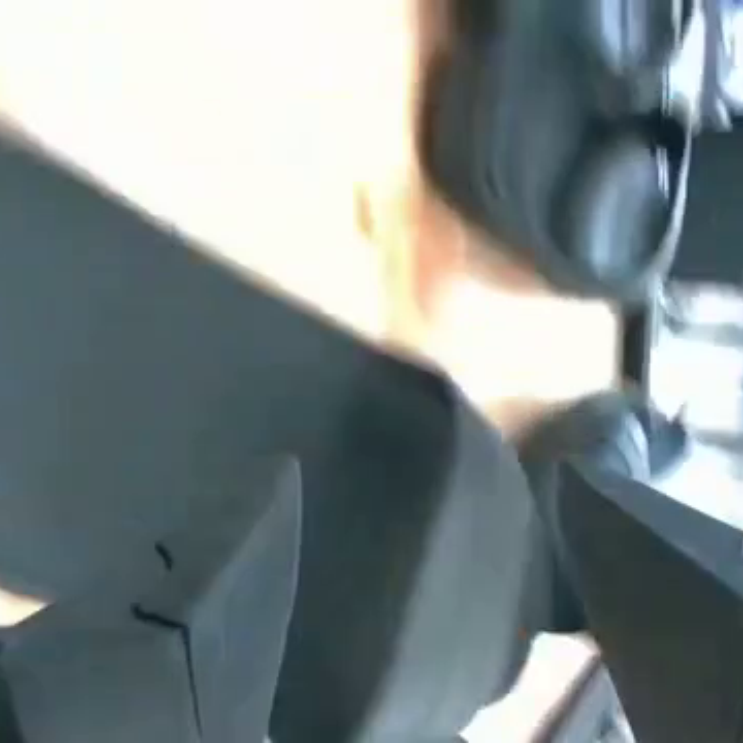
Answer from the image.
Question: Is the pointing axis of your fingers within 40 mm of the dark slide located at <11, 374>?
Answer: no

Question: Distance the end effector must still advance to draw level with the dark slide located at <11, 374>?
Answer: 0.035 m

